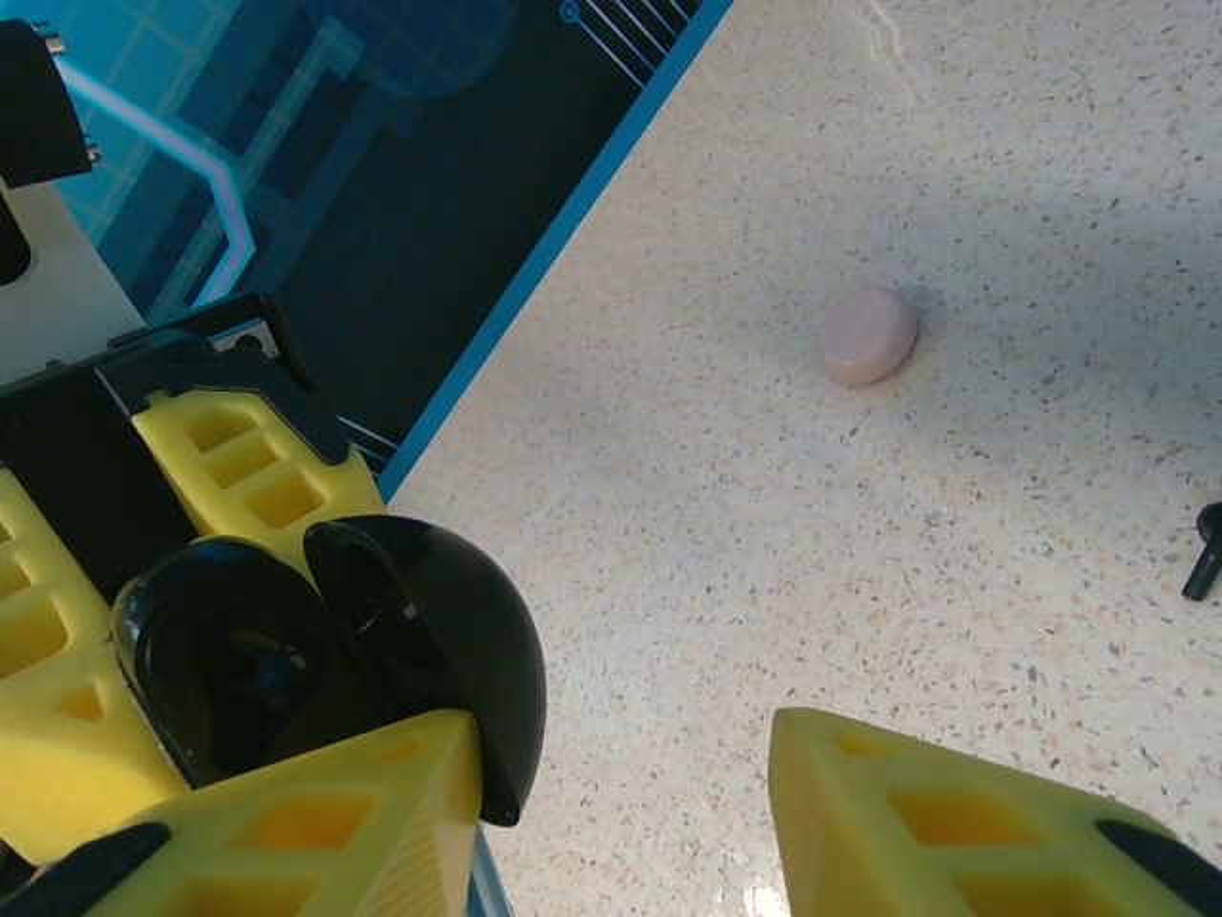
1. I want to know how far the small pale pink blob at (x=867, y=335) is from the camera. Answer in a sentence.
Relative to the camera, the small pale pink blob at (x=867, y=335) sits at a depth of 35.0 cm.
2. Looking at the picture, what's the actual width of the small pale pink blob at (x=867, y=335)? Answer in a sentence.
Measured across, the small pale pink blob at (x=867, y=335) comes to 4.6 cm.
